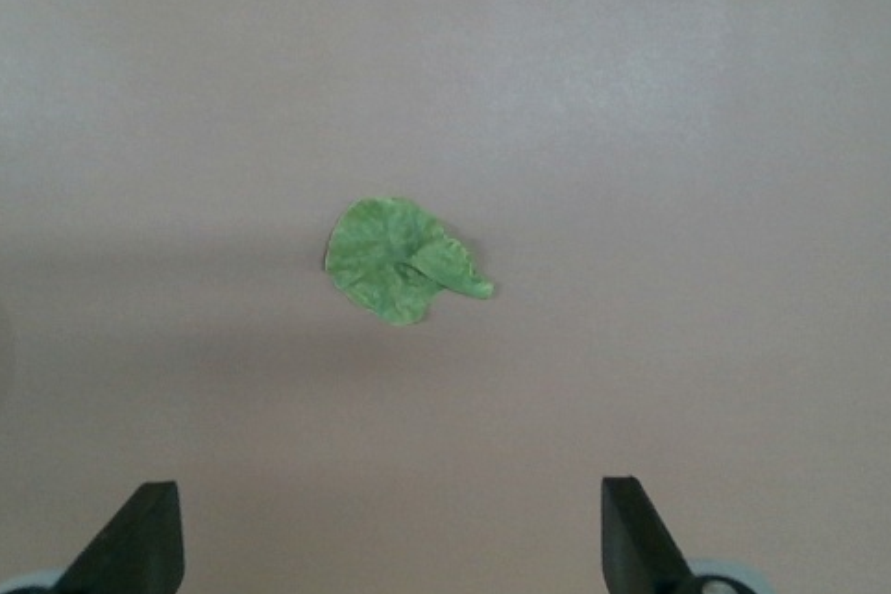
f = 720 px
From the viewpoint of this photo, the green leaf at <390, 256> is 634 millimeters away.
